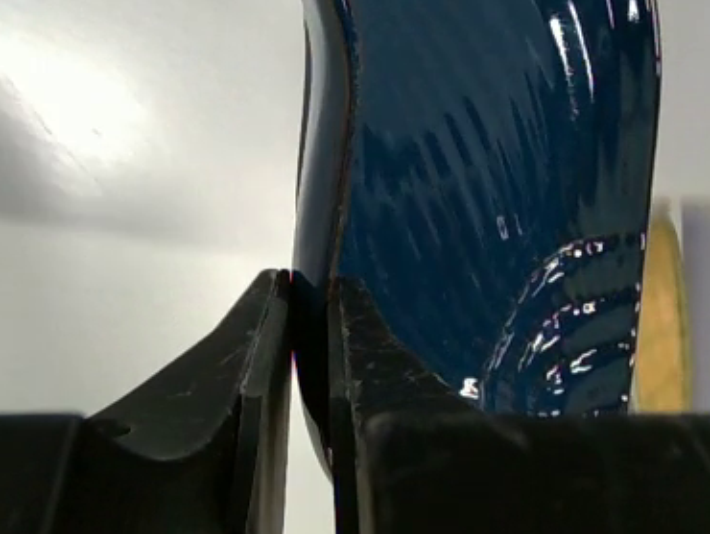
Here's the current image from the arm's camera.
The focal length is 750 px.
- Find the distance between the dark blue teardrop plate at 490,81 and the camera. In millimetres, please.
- 159 millimetres
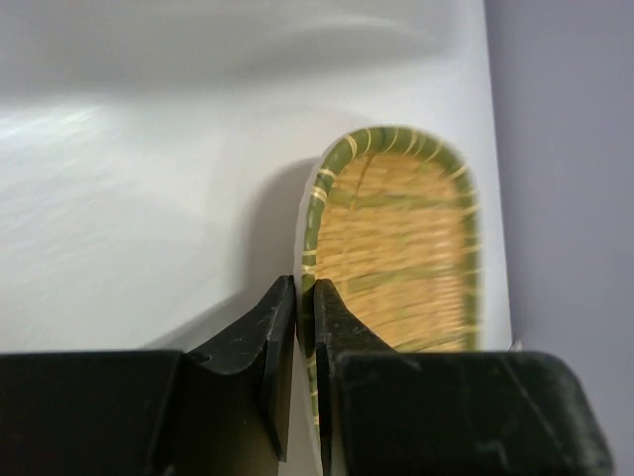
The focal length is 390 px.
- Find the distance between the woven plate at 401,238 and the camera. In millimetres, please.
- 227 millimetres
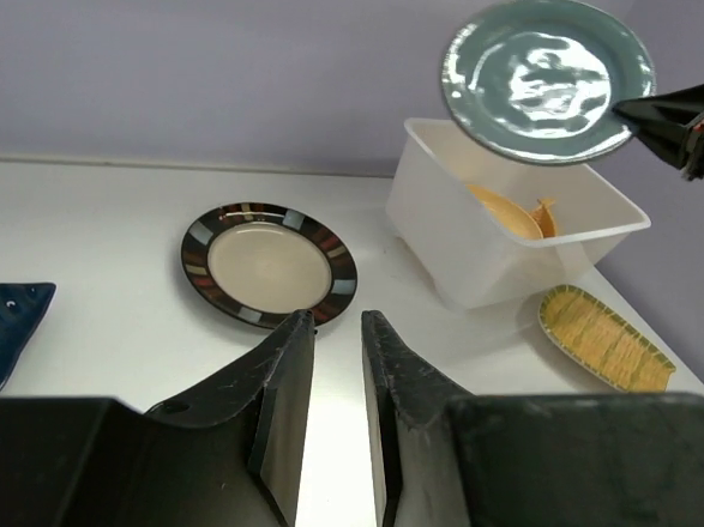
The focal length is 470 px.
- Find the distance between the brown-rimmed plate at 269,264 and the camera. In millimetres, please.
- 599 millimetres
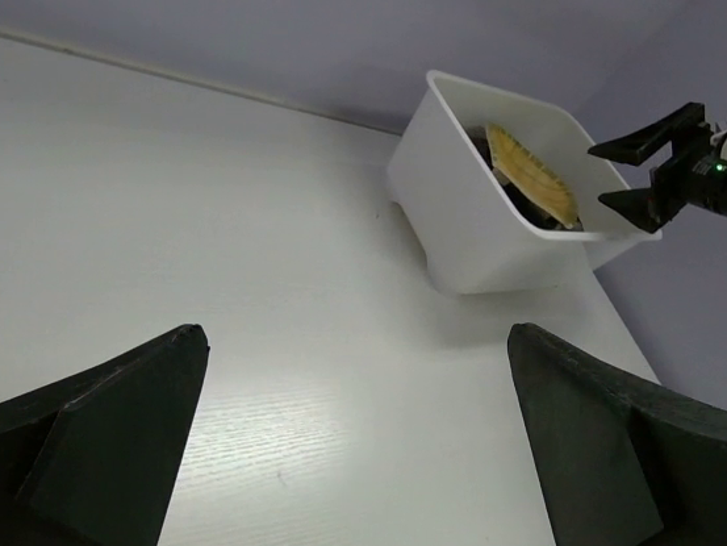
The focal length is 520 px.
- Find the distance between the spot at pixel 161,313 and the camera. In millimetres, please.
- 456 millimetres
